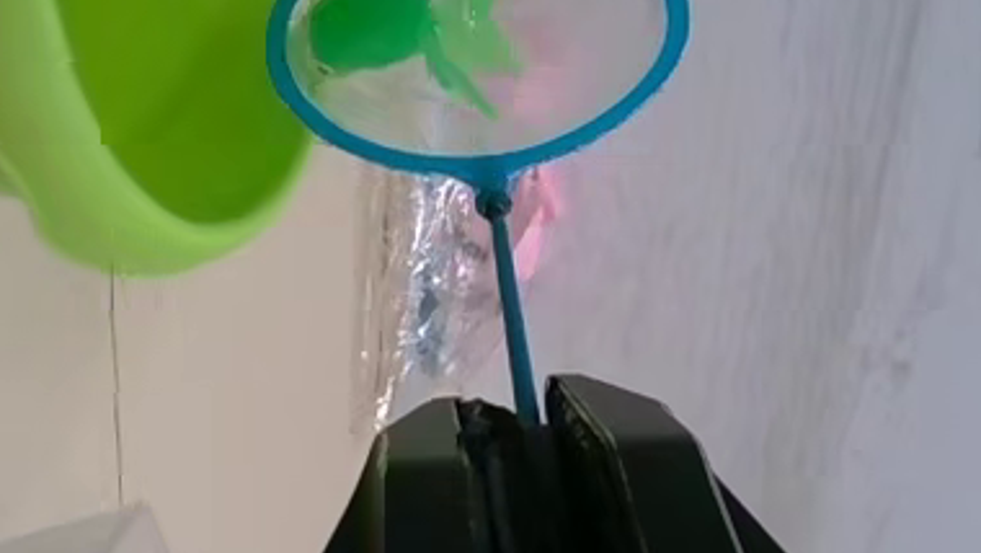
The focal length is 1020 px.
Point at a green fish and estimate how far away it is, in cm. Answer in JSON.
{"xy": [375, 21], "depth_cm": 17.6}
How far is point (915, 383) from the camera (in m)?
0.63
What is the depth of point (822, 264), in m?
0.61
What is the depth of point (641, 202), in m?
0.59
